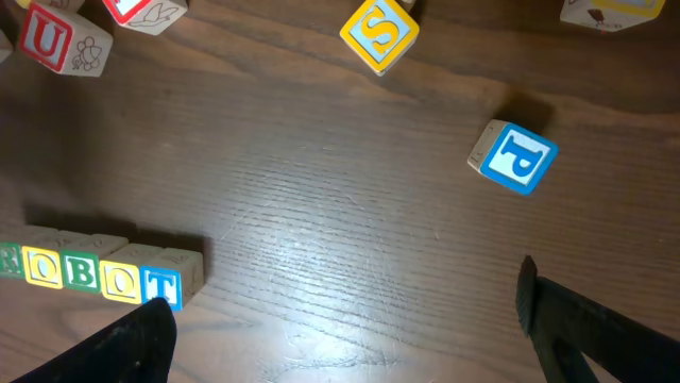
i need the depth for the spot at pixel (375, 355)
In inches, please. A rough figure will do. Answer in JSON.
Answer:
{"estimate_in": 10}
Please give distance of the spot at pixel (375, 355) from the spot at pixel (283, 292). In inches, please. A rough figure will do. Answer in JSON.
Answer:
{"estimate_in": 3}
What's the distance from my viewpoint to the spot at pixel (360, 120), in inches? A rough figure will do. Answer in JSON.
Answer:
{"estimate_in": 8}
For my depth test, please say which of the spot at pixel (368, 299) and the spot at pixel (576, 59) is the farther object. Answer in JSON.
Answer:
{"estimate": "spot at pixel (368, 299)"}
In this photo, does the spot at pixel (86, 220) lie less than 21 inches from the point the shot was taken from? Answer in JSON.
Answer:
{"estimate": true}
Compute the depth of the spot at pixel (283, 292) in camera coordinates. In inches, please. A rough figure will do. Answer in JSON.
Answer:
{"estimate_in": 10}
If I'm looking through this camera, how far away is the spot at pixel (189, 114), in inches? A rough figure will do. Answer in JSON.
Answer:
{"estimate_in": 9}
